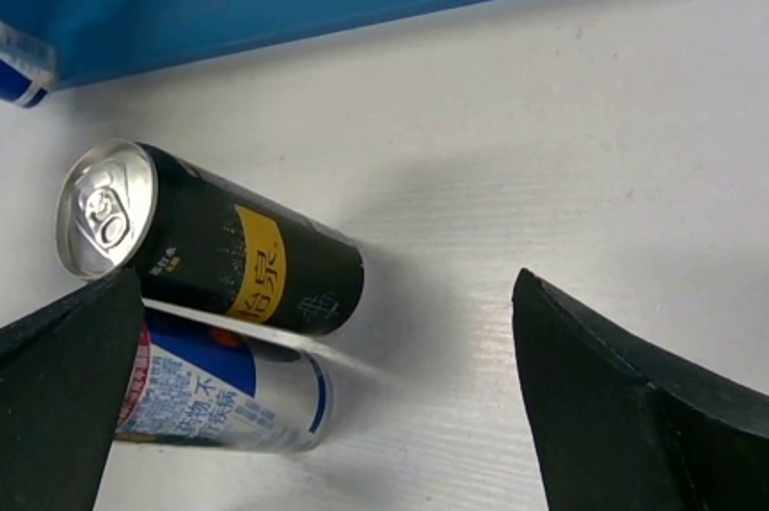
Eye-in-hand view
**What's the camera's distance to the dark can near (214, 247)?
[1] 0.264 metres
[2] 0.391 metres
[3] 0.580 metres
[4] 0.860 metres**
1

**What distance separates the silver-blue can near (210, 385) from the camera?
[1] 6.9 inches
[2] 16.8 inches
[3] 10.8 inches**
3

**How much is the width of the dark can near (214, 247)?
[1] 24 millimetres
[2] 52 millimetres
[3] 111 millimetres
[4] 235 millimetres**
2

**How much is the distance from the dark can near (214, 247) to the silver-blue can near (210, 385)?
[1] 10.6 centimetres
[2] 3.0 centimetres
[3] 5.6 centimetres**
3

